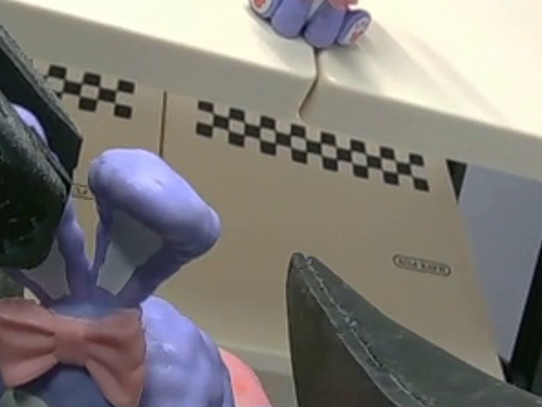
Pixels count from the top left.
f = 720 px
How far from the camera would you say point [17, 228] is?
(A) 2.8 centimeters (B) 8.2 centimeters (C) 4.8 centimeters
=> (B) 8.2 centimeters
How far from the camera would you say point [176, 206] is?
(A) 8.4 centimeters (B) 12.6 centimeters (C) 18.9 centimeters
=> (A) 8.4 centimeters
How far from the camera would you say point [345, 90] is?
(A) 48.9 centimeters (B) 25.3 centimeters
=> (B) 25.3 centimeters
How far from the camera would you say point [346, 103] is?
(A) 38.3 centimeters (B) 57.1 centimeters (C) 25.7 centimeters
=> (C) 25.7 centimeters
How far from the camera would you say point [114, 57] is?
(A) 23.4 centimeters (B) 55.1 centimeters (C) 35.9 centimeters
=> (A) 23.4 centimeters
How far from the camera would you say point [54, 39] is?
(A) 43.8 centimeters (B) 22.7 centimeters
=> (B) 22.7 centimeters
